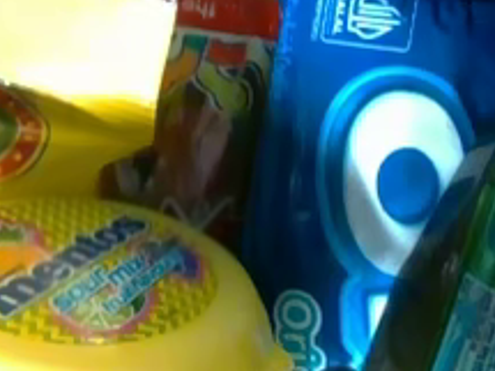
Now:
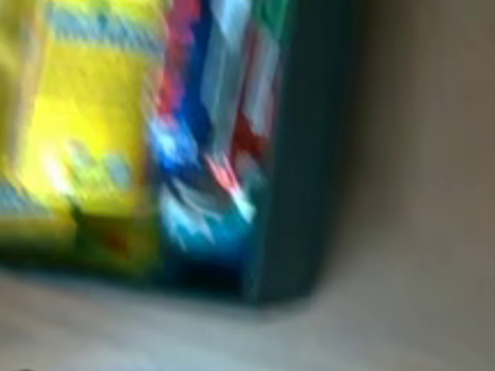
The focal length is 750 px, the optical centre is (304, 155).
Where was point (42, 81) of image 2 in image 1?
out of view
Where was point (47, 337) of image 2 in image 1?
out of view
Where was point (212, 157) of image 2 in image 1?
out of view
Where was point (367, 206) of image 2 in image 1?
out of view
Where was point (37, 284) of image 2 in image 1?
out of view
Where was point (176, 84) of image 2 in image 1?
out of view
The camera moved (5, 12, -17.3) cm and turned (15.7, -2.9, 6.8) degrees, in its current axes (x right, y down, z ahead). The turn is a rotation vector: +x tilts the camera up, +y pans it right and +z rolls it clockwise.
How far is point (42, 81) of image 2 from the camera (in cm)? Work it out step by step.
Match in image 1: out of view, so can't triangulate
Depth: about 24.9 cm
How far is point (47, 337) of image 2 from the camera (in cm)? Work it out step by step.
Match in image 1: out of view, so can't triangulate
Depth: about 32.2 cm
